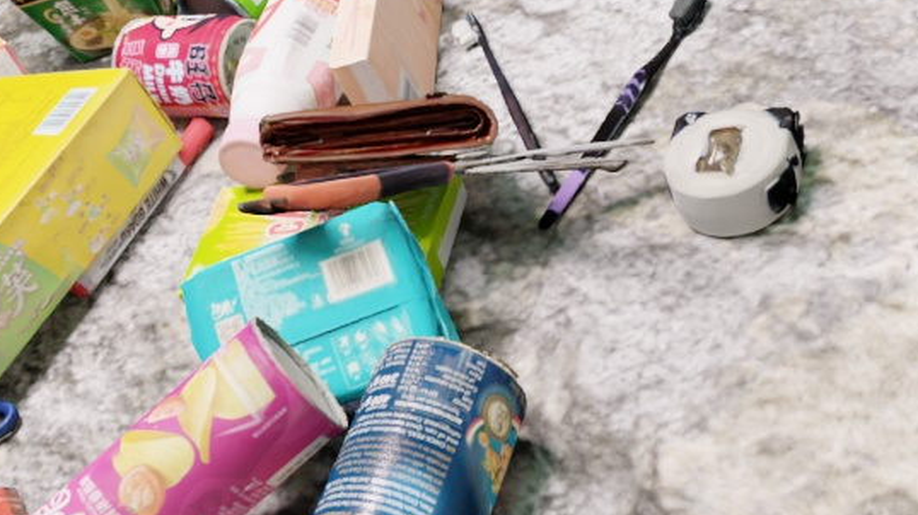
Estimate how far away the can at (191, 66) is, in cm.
102.9
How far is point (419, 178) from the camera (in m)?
0.805
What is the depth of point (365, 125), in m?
0.827
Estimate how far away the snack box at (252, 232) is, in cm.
88.7
